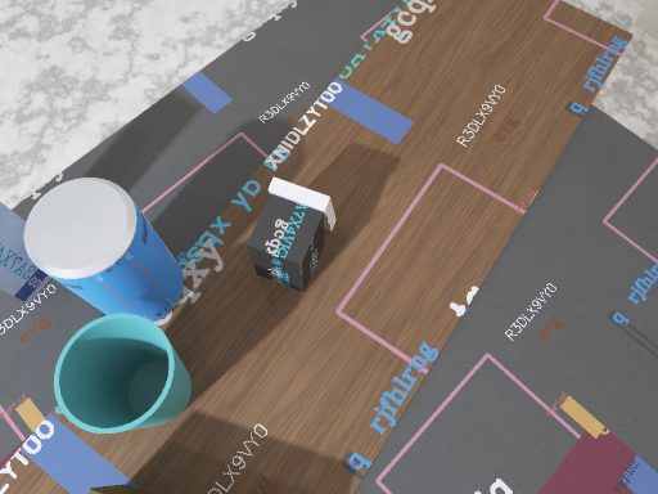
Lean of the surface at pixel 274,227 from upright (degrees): 90°
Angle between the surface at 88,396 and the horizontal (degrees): 83°
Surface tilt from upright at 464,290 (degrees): 90°
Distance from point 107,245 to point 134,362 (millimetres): 116 millimeters
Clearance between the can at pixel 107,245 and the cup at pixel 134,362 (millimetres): 16 millimeters
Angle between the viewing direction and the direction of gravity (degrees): 22°
